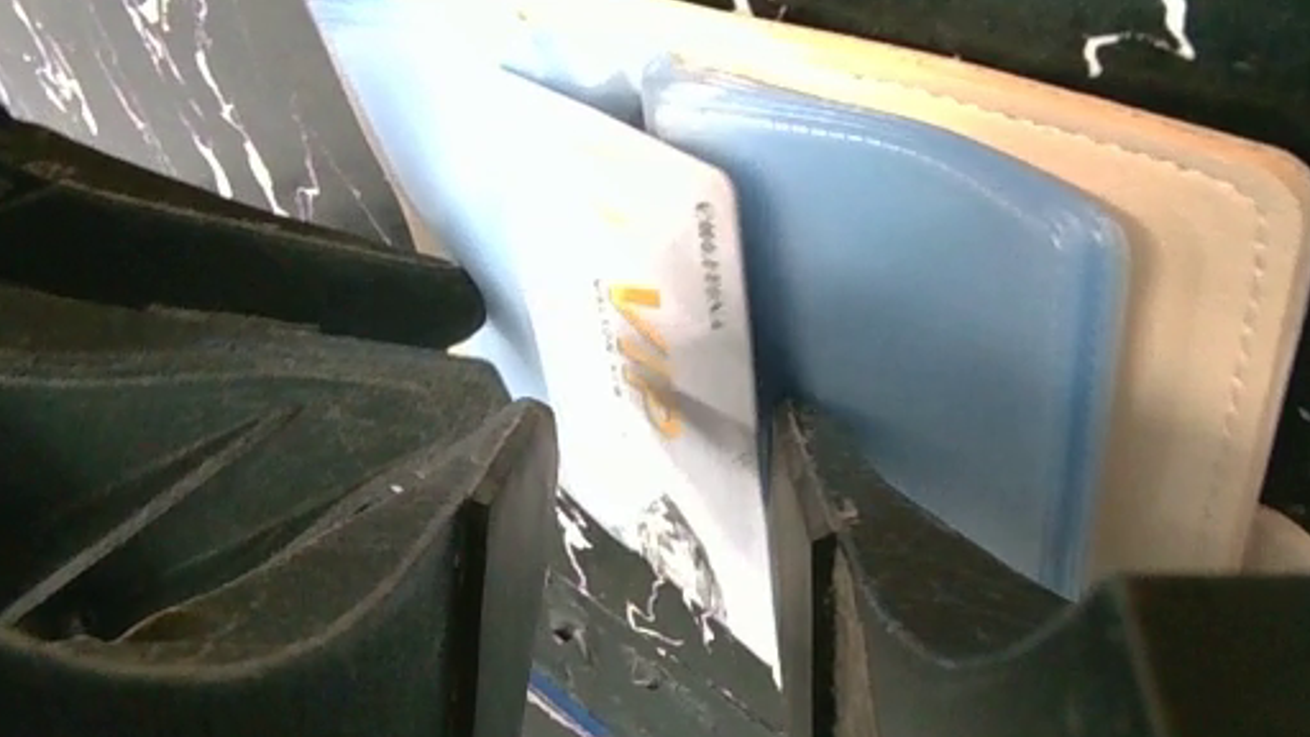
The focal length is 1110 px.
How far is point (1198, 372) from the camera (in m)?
0.10
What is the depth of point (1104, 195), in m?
0.10
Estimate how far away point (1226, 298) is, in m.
0.10
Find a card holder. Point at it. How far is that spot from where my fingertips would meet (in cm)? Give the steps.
Where the fingertips would meet: pixel (654, 422), depth ≈ 14.9 cm
Card holder: pixel (932, 254), depth ≈ 11.7 cm
Ahead = object depth - fingertip depth = 11.7 - 14.9 = -3.2 cm
Right of the fingertips ≈ 3.1 cm
Down from the fingertips ≈ -2.1 cm
Distance = sqrt(ahead^2 + right^2 + down^2) = sqrt((-3.2)^2 + 3.1^2 + (-2.1)^2) = 4.9 cm
